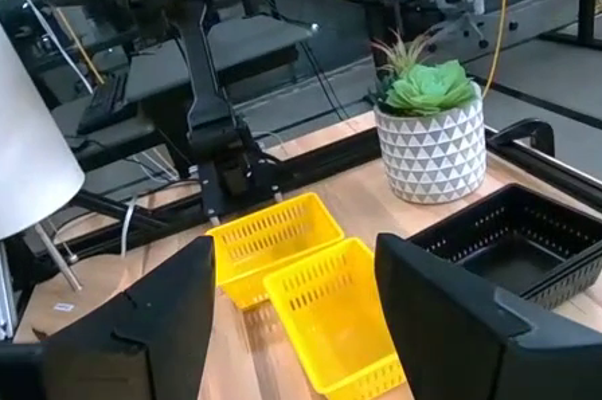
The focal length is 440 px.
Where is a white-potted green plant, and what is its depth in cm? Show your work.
Position in the image: (427, 95)
Opposite edges: (377, 122), (481, 114)
Apparent span = √((481 - 377)² + (122 - 114)²) = 104 px
True span ≈ 12.3 cm
Depth = focal length · true span / apparent span = 440 · 12.3 / 104 = 52.0 cm
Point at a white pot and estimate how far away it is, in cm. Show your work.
Position in the image: (433, 145)
Opposite edges: (382, 158), (483, 148)
Apparent span = √((483 - 382)² + (158 - 148)²) = 101 px
True span ≈ 12.5 cm
Depth = focal length · true span / apparent span = 440 · 12.5 / 101 = 54.5 cm
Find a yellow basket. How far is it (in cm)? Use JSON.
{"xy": [323, 290], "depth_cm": 47.9}
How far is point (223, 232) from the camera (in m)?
0.568
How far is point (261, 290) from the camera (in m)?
0.496
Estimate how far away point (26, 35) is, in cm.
343.4
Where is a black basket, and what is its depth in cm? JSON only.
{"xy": [526, 242], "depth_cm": 45.8}
